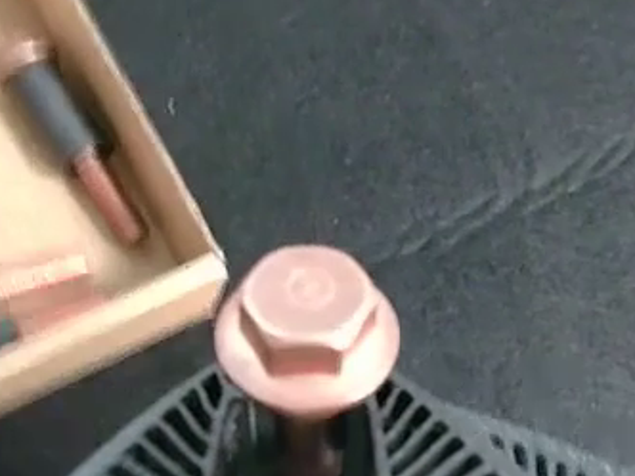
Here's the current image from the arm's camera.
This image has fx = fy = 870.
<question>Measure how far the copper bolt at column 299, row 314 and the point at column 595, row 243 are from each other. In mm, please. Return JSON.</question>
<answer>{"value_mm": 231}</answer>
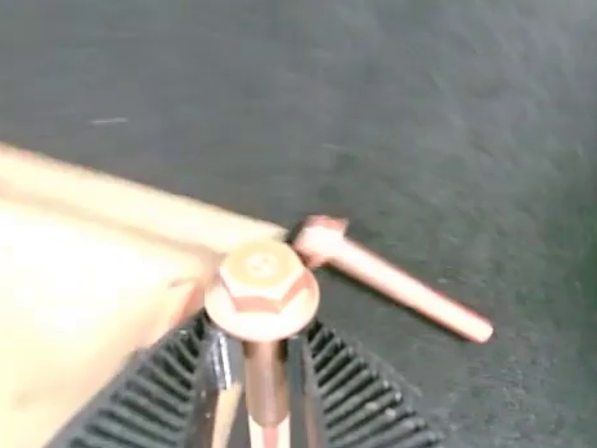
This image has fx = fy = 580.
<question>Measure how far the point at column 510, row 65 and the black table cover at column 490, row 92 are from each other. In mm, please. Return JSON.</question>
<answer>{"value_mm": 10}</answer>
